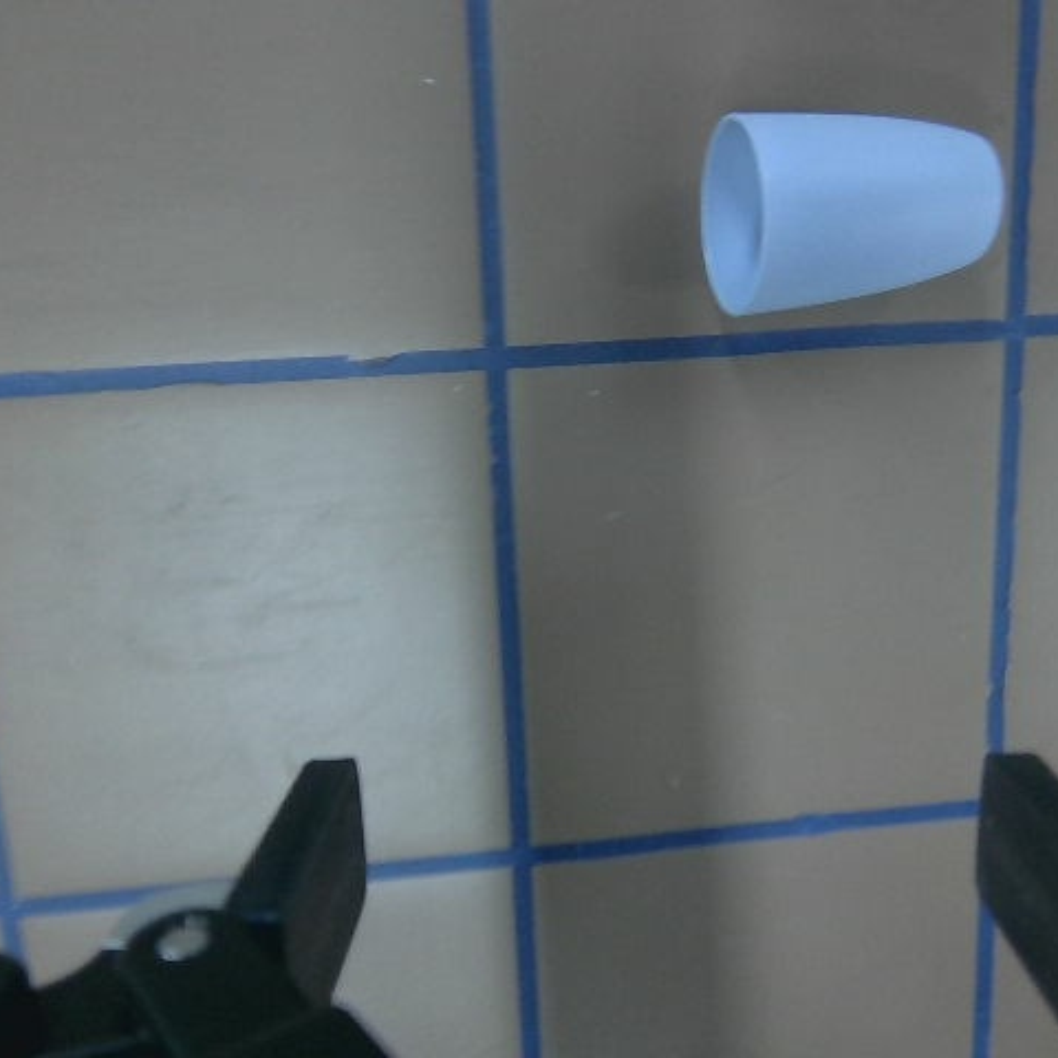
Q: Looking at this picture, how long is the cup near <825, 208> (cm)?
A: 12.0 centimetres
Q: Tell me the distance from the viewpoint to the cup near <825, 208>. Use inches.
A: 15.2 inches
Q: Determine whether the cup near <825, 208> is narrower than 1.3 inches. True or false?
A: false
